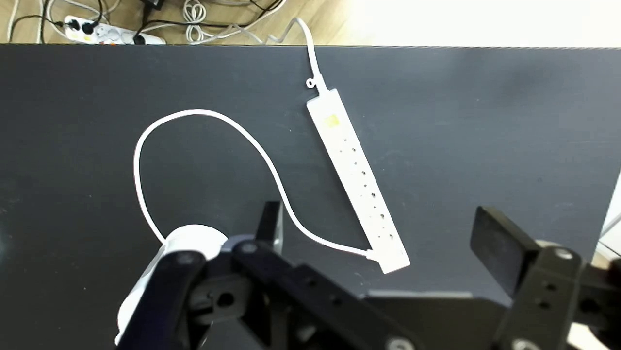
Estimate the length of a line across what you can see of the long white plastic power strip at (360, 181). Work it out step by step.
Actual size ~ 5.1 cm
Edges: (344, 188), (373, 176)
Apparent size = sqrt((373 - 344)**2 + (188 - 176)**2) = 31 px
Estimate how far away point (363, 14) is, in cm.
128.4
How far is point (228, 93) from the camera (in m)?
0.557
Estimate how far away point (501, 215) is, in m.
0.145
